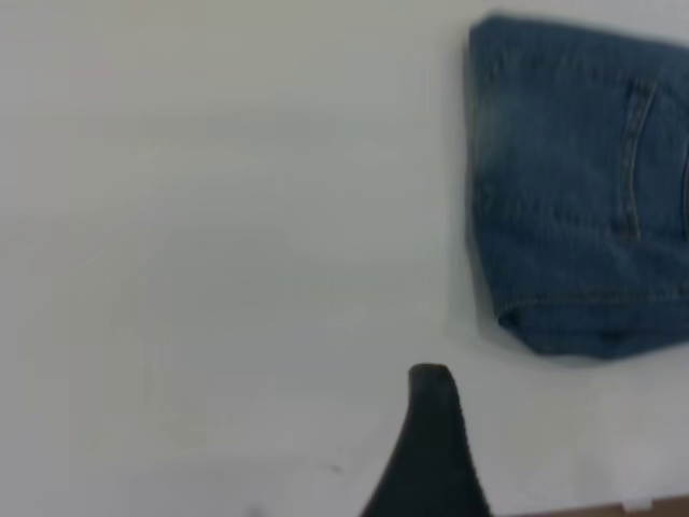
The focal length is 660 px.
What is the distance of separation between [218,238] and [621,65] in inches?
12.15

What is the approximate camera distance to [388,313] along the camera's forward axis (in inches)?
16.86

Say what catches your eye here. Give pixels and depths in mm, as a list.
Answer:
- pants (581,194): 447 mm

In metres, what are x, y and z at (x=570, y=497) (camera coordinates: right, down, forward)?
(0.133, 0.141, 0.406)

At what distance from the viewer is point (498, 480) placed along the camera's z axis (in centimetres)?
40.3

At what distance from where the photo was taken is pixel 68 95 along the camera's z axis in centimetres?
44.3

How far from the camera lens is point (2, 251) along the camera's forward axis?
1.318 ft

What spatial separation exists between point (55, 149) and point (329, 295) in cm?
20.1

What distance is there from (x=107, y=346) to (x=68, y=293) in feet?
0.134

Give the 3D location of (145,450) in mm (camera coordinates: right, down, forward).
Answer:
(-117, 105, 377)

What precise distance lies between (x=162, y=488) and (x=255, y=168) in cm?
20.9

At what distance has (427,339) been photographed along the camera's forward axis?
427 mm

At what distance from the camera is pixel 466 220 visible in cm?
46.0

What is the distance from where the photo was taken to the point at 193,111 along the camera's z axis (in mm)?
454

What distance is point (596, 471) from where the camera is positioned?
1.361ft
